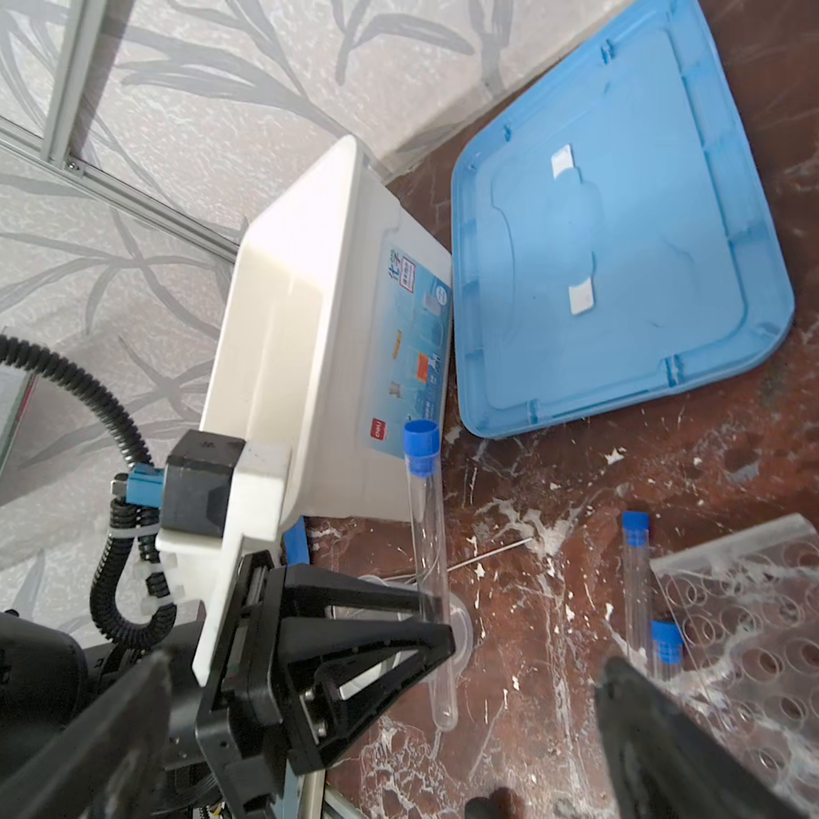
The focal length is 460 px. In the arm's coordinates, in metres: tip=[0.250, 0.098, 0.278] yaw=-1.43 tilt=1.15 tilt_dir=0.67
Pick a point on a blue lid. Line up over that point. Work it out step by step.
Blue lid: pixel (623, 280)
Going straight down, the gripper lands at: (737, 653)
Offset right in the image ≈ -0.002 m
Offset up in the image ≈ 0.245 m
Image right, in the arm's axes = (cos(yaw), sin(yaw)) = (cos(-1.43), sin(-1.43)) = (0.140, -0.990)
Image up, in the arm's axes = (-sin(yaw), cos(yaw)) = (0.990, 0.140)
Move = offset right × image right + offset up × image up = -0.002 × (0.140, -0.990) + 0.245 × (0.990, 0.140) = (0.242, 0.036) m
New position = tip + move = (0.250, 0.098) + (0.242, 0.036) = (0.492, 0.134) m
Length of the move = √(0.242² + 0.036²) = 0.245 m
Lined up to begin with (within 0.02 m)? 0.245 ≥ 0.02, so no
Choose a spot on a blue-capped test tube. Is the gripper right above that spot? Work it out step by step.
Blue-capped test tube: pixel (414, 456)
Going straight down, the gripper lands at: (737, 653)
Offset right in the image ≈ -0.043 m
Offset up in the image ≈ 0.072 m
Image right, in the arm's axes = (cos(yaw), sin(yaw)) = (cos(-1.43), sin(-1.43)) = (0.140, -0.990)
Image up, in the arm's axes = (-sin(yaw), cos(yaw)) = (0.990, 0.140)
Move = offset right × image right + offset up × image up = -0.043 × (0.140, -0.990) + 0.072 × (0.990, 0.140) = (0.065, 0.053) m
New position = tip + move = (0.250, 0.098) + (0.065, 0.053) = (0.315, 0.151) m
Length of the move = √(0.065² + 0.053²) = 0.084 m
Lined up (within 0.02 m)? 0.084 ≥ 0.02, so no
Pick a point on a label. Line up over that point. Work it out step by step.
Label: pixel (414, 299)
Going straight down, the gripper lands at: (737, 653)
Offset right in the image ≈ -0.161 m
Offset up in the image ≈ 0.287 m
Image right, in the arm's axes = (cos(yaw), sin(yaw)) = (cos(-1.43), sin(-1.43)) = (0.140, -0.990)
Image up, in the arm's axes = (-sin(yaw), cos(yaw)) = (0.990, 0.140)
Move = offset right × image right + offset up × image up = -0.161 × (0.140, -0.990) + 0.287 × (0.990, 0.140) = (0.262, 0.200) m
New position = tip + move = (0.250, 0.098) + (0.262, 0.200) = (0.512, 0.298) m
Length of the move = √(0.262² + 0.200²) = 0.330 m
Lined up to begin with (within 0.02 m)? 0.330 ≥ 0.02, so no
